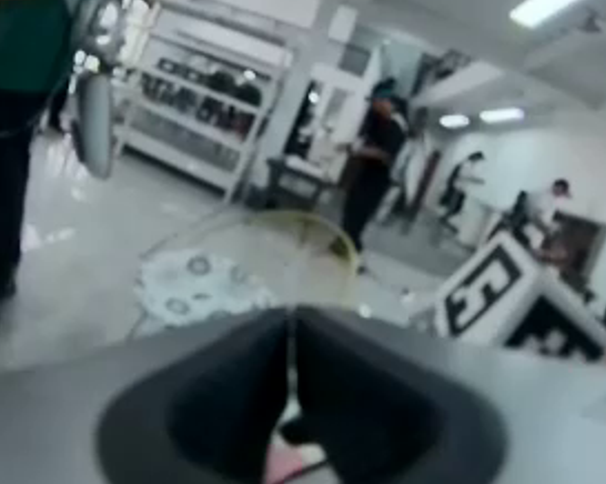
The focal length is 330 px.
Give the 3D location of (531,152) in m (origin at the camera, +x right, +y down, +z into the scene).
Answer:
(2.961, -1.002, 3.781)

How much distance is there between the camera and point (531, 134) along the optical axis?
3.81 meters

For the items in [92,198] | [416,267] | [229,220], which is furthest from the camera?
[416,267]

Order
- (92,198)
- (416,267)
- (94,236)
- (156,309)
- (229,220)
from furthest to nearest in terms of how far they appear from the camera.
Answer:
(416,267) → (229,220) → (92,198) → (94,236) → (156,309)

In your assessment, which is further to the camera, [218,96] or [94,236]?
[218,96]

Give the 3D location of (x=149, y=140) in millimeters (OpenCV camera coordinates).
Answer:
(-1602, -993, 3174)

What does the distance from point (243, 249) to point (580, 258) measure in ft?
10.63

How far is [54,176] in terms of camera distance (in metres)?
2.05

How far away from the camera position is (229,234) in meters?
2.54

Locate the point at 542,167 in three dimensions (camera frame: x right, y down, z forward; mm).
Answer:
(2946, -755, 3597)

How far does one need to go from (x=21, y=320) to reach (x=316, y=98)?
3446mm

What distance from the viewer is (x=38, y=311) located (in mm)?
1097

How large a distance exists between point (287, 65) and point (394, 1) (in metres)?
1.37

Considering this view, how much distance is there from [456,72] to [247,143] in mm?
2998

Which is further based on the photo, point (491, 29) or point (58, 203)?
point (491, 29)

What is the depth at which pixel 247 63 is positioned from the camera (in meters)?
2.98

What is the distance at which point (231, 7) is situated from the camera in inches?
132.68

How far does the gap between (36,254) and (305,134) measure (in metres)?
2.92

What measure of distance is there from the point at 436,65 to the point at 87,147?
4447mm

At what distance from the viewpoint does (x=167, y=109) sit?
10.121 feet

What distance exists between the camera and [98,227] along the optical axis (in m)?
1.79

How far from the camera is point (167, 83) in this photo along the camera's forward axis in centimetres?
306.4

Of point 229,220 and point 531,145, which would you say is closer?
point 229,220
